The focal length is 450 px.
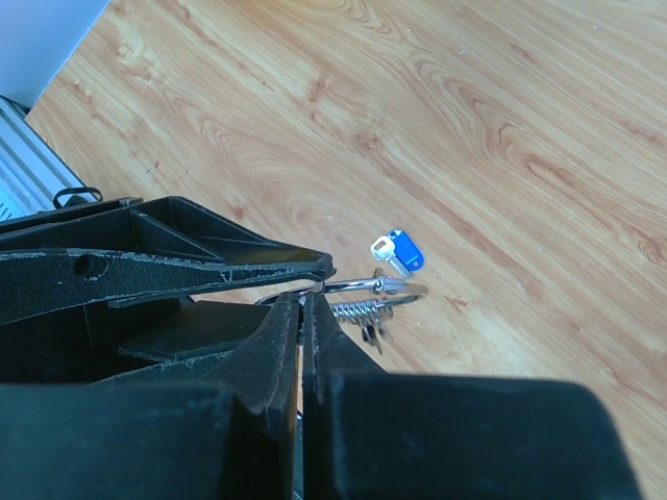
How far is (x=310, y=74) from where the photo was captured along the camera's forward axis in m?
0.518

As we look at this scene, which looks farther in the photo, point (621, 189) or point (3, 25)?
point (3, 25)

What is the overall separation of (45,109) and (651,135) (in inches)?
28.56

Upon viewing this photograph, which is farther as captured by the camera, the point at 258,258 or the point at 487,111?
the point at 487,111

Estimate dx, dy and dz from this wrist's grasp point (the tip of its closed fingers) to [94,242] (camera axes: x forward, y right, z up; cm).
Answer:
(0.7, -6.9, 2.0)

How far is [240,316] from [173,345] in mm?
30

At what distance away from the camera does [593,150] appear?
1.494 ft

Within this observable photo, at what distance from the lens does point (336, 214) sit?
501 millimetres

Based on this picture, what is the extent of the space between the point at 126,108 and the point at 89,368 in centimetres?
50.2

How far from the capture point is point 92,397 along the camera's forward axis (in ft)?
0.107

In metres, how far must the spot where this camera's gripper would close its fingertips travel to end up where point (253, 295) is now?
0.373

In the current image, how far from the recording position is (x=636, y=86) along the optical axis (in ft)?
1.483

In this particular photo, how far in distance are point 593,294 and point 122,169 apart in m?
0.555

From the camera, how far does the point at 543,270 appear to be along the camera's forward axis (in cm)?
45.7

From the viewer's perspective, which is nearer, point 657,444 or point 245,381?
point 245,381

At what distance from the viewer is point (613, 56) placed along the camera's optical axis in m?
0.458

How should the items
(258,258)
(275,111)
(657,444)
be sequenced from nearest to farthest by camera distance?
(258,258) → (657,444) → (275,111)

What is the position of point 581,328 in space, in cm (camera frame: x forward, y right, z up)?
(44.7, 23.7, -7.6)

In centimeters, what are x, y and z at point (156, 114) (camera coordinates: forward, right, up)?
(55.5, -22.7, 17.4)

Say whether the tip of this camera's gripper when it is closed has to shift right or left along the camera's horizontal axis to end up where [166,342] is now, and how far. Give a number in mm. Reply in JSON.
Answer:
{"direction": "left", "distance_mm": 45}

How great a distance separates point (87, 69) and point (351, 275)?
0.458m

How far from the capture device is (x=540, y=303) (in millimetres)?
455

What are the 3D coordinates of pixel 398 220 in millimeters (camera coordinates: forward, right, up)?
(487, 69, 32)

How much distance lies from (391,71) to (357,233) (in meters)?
0.184

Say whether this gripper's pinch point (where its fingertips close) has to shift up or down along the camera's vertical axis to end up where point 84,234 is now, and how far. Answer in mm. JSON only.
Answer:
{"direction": "up", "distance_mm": 23}

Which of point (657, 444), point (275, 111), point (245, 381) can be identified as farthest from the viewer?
point (275, 111)

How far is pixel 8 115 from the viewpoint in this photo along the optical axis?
1.968ft
